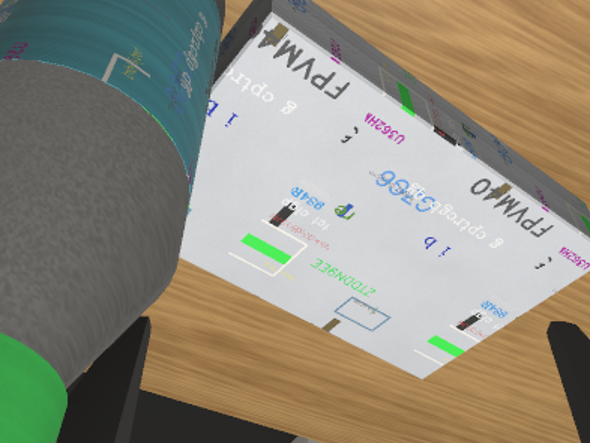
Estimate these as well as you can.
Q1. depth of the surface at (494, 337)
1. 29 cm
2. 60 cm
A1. 1

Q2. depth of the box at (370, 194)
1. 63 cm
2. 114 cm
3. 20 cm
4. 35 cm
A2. 3

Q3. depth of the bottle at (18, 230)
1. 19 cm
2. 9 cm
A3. 2

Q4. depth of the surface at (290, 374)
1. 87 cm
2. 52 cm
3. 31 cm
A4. 3

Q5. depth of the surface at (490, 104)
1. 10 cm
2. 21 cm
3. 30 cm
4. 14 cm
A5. 2

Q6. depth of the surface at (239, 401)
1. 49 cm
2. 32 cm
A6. 2

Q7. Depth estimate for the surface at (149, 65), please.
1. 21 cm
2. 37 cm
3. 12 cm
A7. 3

